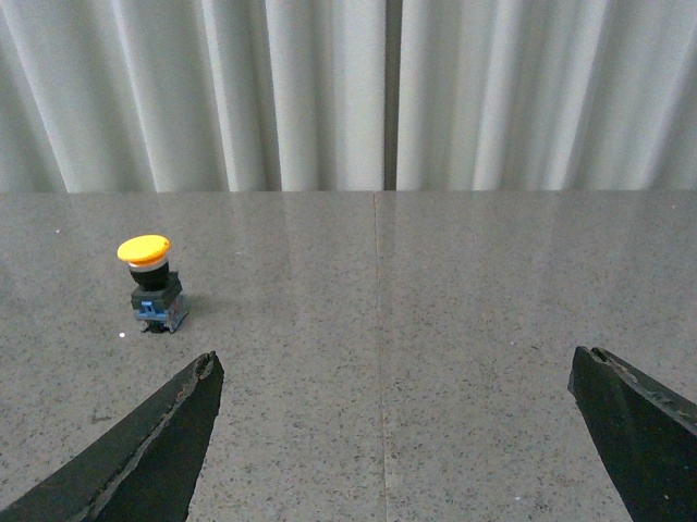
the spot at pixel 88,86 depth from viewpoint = 62.0 cm
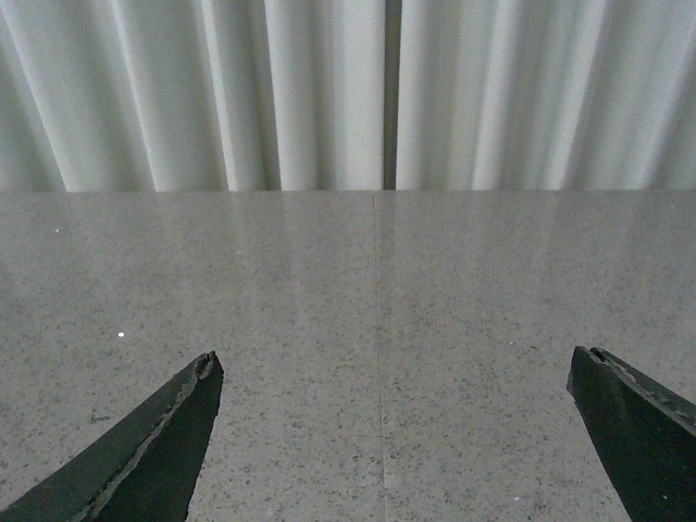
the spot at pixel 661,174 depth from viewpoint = 66.6 cm
